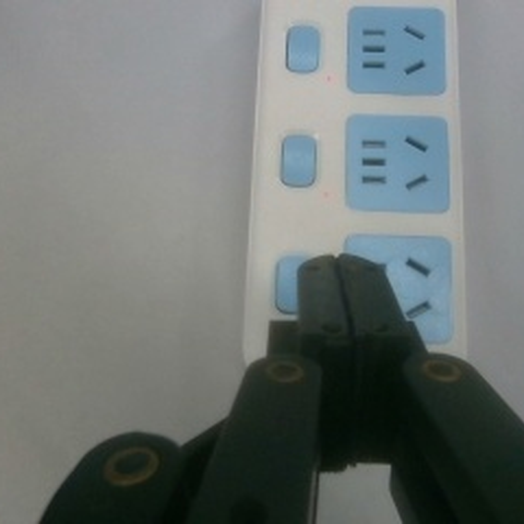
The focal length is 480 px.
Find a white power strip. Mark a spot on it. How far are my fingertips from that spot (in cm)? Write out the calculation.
Where the fingertips would meet: pixel (331, 289), depth ~ 11.2 cm
White power strip: pixel (356, 147), depth ~ 16.1 cm
Forward = object depth - fingertip depth = 16.1 - 11.2 = 4.9 cm
Right of the fingertips ~ 1.3 cm
Down from the fingertips ~ -4.5 cm
Distance = sqrt(forward**2 + right**2 + down**2) = sqrt(4.9**2 + 1.3**2 + (-4.5)**2) = 6.8 cm
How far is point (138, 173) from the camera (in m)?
0.192
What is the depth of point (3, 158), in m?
0.194
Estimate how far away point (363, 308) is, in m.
0.091
